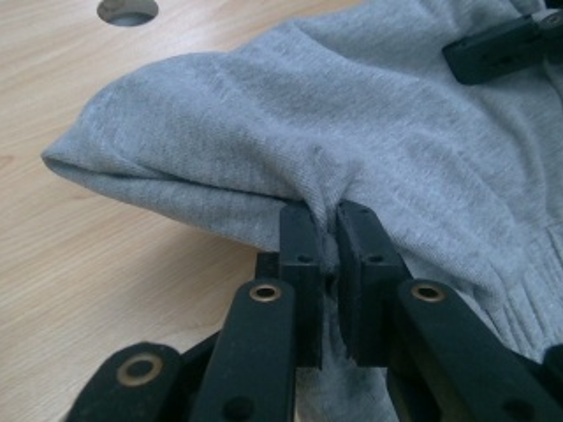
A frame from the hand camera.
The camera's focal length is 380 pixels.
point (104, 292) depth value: 19.6 centimeters
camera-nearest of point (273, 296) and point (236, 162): point (273, 296)
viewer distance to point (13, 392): 16.8 centimeters
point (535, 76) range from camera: 18.6 centimeters
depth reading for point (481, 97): 18.6 centimeters
